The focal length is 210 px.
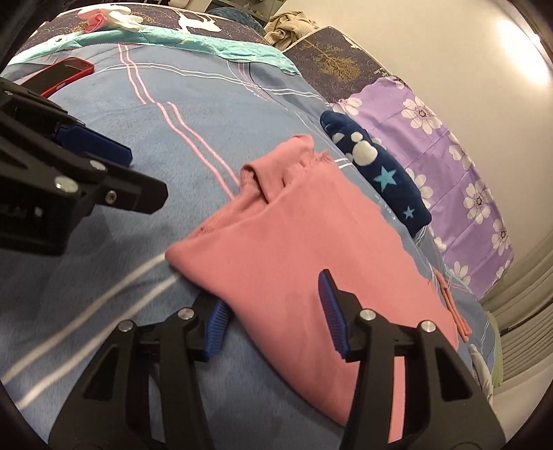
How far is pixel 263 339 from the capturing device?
0.314 ft

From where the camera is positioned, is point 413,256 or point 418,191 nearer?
point 413,256

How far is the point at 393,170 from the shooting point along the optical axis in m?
0.424

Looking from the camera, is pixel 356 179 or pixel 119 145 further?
pixel 356 179

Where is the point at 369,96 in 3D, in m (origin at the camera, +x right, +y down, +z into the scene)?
(0.504, -0.667, 0.932)

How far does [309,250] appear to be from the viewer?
0.156 meters

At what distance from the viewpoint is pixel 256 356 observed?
94mm

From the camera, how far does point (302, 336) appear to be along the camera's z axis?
10.4 cm

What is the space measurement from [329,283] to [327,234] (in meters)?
0.078

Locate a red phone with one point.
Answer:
(59,76)

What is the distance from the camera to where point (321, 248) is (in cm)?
16.5

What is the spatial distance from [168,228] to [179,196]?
2.7 cm

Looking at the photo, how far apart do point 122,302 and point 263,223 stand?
103mm

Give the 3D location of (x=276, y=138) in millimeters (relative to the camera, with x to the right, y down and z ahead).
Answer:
(-1, -104, 262)

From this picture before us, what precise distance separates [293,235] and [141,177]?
0.365 ft

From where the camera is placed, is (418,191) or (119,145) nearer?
(119,145)

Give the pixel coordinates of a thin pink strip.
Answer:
(453, 308)

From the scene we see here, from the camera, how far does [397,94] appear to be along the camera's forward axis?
35.49 inches

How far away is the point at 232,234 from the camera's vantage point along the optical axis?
0.418 feet
